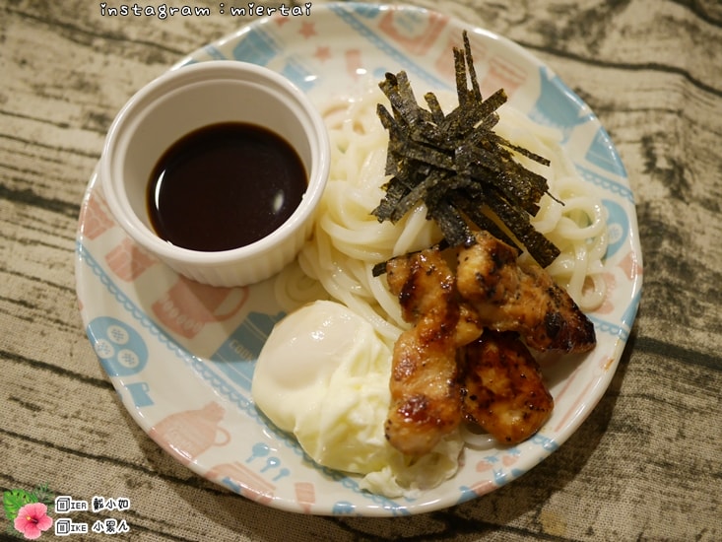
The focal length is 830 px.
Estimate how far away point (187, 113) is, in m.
0.31
